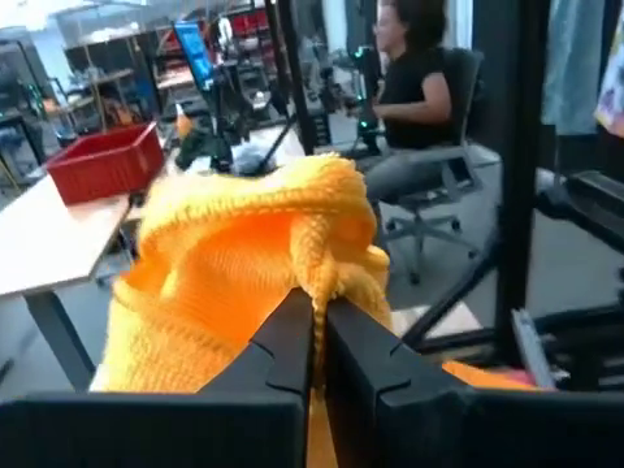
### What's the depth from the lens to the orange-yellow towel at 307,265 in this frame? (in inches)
I'd estimate 4.2 in.

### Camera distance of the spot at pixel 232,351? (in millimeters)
The depth is 120 mm.

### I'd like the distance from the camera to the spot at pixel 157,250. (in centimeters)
Close to 13.4 cm.

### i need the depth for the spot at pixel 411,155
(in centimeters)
Somewhere near 207.4 cm.

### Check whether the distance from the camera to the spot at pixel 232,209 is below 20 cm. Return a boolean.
True

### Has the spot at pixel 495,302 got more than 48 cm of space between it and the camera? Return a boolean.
True

